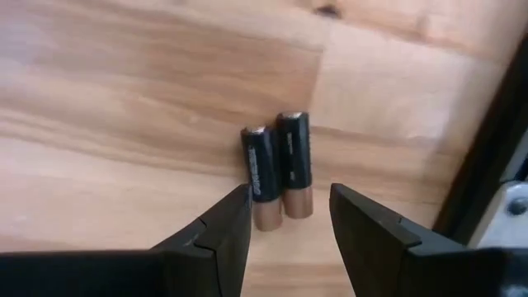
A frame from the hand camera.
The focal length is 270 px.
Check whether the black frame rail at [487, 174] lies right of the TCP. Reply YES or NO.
YES
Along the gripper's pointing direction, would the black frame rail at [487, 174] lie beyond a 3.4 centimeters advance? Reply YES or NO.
NO
